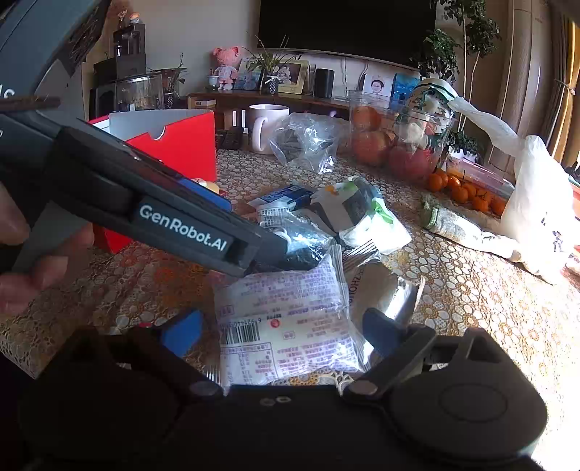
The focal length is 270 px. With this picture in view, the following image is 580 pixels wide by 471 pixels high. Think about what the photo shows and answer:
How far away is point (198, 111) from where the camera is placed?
0.34m

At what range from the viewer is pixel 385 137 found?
18.78 inches

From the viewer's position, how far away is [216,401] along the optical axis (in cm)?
5.2

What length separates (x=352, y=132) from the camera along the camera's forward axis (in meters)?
0.52

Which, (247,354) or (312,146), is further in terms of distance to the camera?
(312,146)

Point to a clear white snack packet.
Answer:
(286, 326)

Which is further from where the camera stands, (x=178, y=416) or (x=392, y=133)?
(x=392, y=133)

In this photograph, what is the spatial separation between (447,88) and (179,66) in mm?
2259

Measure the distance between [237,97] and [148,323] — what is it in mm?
1912

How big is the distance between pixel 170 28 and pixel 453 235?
269.7 centimetres

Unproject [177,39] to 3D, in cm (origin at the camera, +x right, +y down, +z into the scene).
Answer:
(-95.0, -184.5, 172.6)

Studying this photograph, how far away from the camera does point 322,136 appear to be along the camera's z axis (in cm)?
45.2

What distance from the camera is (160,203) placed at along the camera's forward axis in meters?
0.08

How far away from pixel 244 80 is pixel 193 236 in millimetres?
2133

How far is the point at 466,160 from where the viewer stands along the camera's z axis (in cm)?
48.7

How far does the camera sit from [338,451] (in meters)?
0.04

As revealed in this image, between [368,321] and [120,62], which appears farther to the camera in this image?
[120,62]

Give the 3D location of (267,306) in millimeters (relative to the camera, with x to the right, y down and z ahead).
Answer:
(-9, 32, 146)
